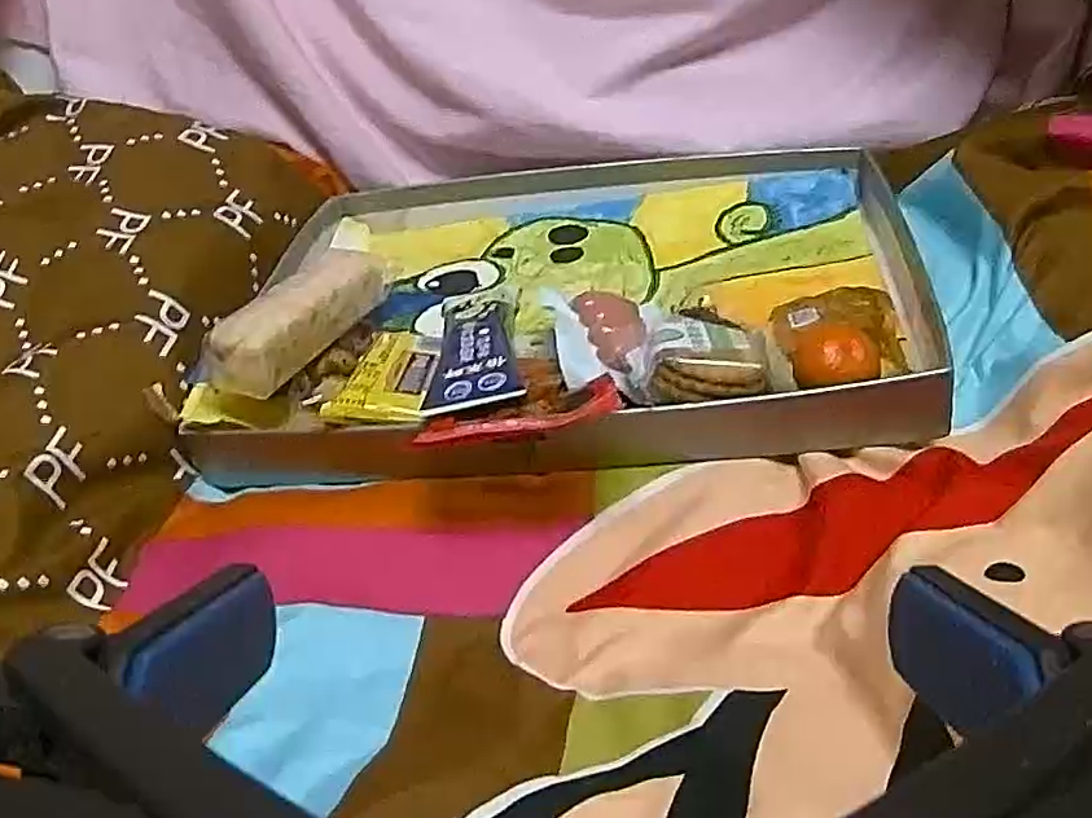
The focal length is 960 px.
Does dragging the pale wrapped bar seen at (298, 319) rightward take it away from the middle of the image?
No

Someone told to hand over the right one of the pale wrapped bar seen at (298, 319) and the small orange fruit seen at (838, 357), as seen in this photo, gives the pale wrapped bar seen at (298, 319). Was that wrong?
Yes

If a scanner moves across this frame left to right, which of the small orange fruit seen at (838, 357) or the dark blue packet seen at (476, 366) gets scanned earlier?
The dark blue packet

